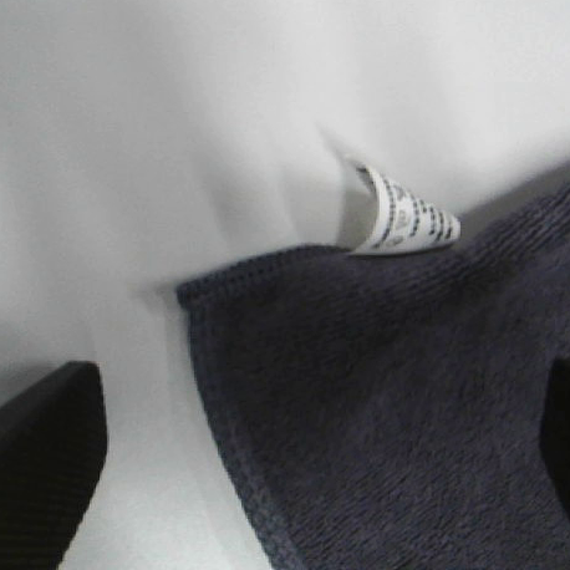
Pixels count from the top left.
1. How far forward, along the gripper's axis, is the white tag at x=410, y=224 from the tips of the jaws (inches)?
1.0 inches.
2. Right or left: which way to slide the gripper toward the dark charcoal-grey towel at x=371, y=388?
Right.
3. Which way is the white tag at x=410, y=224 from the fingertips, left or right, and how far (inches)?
Right 0.8 inches.
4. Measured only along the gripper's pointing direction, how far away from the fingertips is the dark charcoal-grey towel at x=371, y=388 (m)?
0.022 metres.
